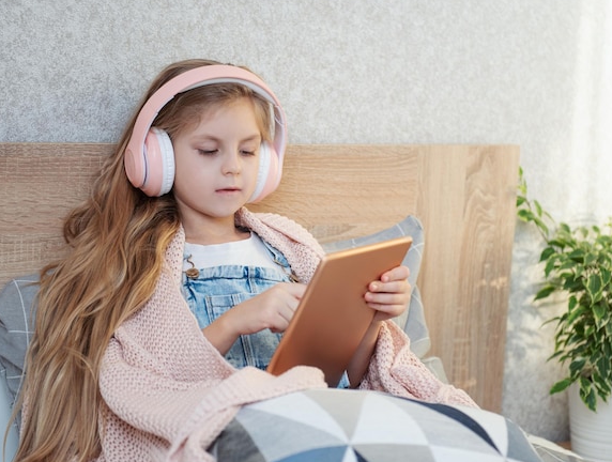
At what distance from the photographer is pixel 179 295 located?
1.29m

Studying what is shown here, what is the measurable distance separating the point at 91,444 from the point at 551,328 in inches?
47.8

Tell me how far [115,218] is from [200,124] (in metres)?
0.21

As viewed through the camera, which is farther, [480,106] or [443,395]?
[480,106]

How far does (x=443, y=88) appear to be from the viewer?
1.83 meters

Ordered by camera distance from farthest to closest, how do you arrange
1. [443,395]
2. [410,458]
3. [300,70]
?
[300,70] > [443,395] > [410,458]

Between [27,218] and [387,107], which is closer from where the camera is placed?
[27,218]

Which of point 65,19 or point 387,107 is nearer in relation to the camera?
point 65,19

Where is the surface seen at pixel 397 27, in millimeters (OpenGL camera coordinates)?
(185, 412, -1761)

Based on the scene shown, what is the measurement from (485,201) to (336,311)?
805 mm

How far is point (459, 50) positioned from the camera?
1840mm

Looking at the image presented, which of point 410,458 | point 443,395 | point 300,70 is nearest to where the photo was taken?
point 410,458

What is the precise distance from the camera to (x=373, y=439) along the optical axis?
0.94 metres

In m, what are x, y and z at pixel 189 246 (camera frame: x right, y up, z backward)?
(-0.19, -0.03, -1.42)

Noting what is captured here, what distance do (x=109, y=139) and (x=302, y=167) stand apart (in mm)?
367

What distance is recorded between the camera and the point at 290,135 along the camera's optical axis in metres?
1.68

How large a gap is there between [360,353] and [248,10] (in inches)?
26.6

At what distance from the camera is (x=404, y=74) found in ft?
5.86

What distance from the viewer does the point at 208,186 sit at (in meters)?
1.37

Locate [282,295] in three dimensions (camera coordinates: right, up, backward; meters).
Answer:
(-0.03, -0.09, -1.21)

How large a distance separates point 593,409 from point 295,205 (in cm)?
78

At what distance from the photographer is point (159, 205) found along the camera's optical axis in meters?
1.43

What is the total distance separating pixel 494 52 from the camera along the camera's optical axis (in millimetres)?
1884
